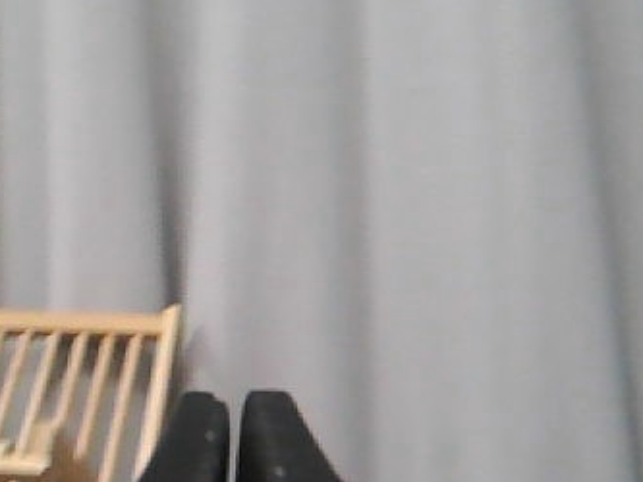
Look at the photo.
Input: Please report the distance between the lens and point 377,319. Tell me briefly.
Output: The distance between the lens and point 377,319 is 75.0 centimeters.
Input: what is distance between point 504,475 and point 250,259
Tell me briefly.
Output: Point 504,475 and point 250,259 sit about 24.6 centimeters from each other.
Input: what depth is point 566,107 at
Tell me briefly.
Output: Point 566,107 has a depth from the camera of 68.1 centimeters.
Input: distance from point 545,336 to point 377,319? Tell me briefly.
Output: The estimated distance from point 377,319 to point 545,336 is 12.5 centimeters.
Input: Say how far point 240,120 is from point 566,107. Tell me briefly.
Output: Measured point to point, point 240,120 and point 566,107 are 23.3 centimeters apart.
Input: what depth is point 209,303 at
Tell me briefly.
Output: In camera coordinates, point 209,303 has a depth of 74.0 centimeters.
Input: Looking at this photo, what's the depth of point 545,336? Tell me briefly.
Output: Relative to the camera, point 545,336 sits at a depth of 70.6 centimeters.
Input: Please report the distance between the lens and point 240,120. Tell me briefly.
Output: Point 240,120 has a depth from the camera of 71.0 centimeters.
